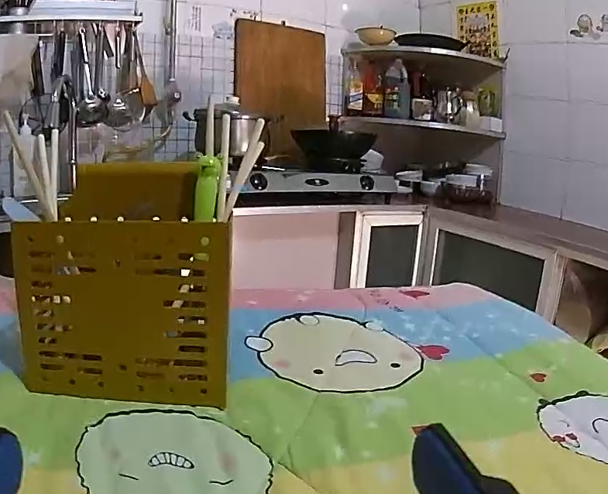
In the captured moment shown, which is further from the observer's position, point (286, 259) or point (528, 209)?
point (528, 209)

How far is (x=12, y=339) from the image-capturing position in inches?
14.30

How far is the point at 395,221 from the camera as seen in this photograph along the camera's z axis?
1647mm

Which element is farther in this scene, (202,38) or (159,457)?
(202,38)

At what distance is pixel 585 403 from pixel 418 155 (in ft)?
7.04

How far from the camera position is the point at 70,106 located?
54.01 inches

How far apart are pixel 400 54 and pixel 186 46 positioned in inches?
36.60

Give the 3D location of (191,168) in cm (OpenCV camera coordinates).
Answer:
(-8.6, -6.2, 36.3)

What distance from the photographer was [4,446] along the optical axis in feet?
0.28

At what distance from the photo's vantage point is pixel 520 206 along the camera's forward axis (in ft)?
6.48

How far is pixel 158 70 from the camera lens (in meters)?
1.63

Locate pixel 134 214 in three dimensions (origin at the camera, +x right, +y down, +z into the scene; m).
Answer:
(-0.133, -0.027, 0.361)

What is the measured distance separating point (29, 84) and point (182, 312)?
55.34 inches

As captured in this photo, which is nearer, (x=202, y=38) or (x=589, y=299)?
(x=589, y=299)

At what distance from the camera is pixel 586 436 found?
27.0cm

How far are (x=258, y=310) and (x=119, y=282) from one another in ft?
0.65

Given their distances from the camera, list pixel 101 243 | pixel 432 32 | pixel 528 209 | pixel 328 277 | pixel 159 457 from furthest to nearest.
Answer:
pixel 432 32
pixel 528 209
pixel 328 277
pixel 101 243
pixel 159 457

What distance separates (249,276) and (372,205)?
47.5 cm

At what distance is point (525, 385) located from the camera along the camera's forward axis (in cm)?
34.5

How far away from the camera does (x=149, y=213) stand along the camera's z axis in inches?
14.29

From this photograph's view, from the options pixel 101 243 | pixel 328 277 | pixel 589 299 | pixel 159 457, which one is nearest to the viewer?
pixel 159 457

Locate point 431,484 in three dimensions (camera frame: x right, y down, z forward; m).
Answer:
(0.031, 0.053, 0.098)

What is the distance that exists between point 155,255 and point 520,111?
6.698 feet
